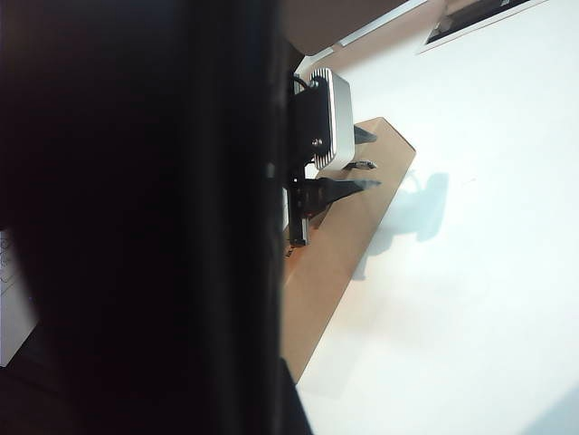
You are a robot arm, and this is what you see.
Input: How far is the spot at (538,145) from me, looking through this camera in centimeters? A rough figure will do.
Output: about 36 cm
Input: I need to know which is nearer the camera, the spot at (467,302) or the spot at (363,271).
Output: the spot at (467,302)
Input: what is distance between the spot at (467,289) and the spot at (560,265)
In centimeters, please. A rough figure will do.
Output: about 7 cm
